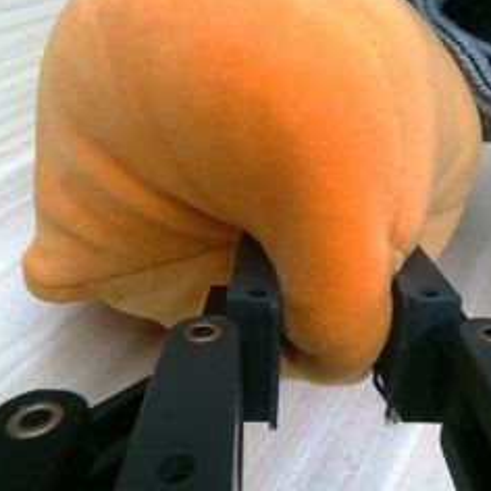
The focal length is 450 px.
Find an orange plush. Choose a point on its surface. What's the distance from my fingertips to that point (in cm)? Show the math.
Where the fingertips would meet: at (323, 271), depth ≈ 11.4 cm
Orange plush: at (261, 148), depth ≈ 7.3 cm
Forward = object depth − fingertip depth = 7.3 − 11.4 = -4.1 cm
Right of the fingertips ≈ -1.3 cm
Down from the fingertips ≈ -2.2 cm
Straight-line distance = √(forward² + right² + down²) = √((-4.1)² + (-1.3)² + (-2.2)²) = 4.8 cm
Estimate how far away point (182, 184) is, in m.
0.084
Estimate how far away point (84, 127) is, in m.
0.084
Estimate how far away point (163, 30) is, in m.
0.071
